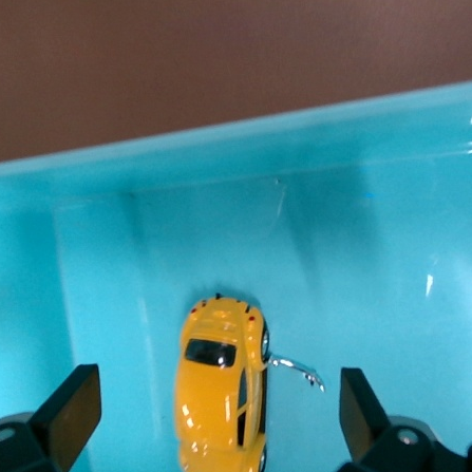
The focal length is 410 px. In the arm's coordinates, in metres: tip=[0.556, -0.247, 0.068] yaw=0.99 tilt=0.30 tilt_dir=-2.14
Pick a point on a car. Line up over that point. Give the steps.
Car: at (222, 386)
Spot straight below the gripper: (260, 328)
Offset right in the image ≈ -0.015 m
Offset up in the image ≈ -0.025 m
Image right, in the arm's axes = (cos(yaw), sin(yaw)) = (cos(0.99), sin(0.99)) = (0.549, 0.836)
Image up, in the arm's axes = (-sin(yaw), cos(yaw)) = (-0.836, 0.549)
Move = offset right × image right + offset up × image up = -0.015 × (0.549, 0.836) + (-0.025) × (-0.836, 0.549) = (0.013, -0.026) m
Target = tip + move = (0.556, -0.247) + (0.013, -0.026) = (0.569, -0.273) m
Length of the move = √(0.013² + (-0.026)²) = 0.029 m
Lined up to begin with (within 0.02 m)? 0.029 ≥ 0.02, so no
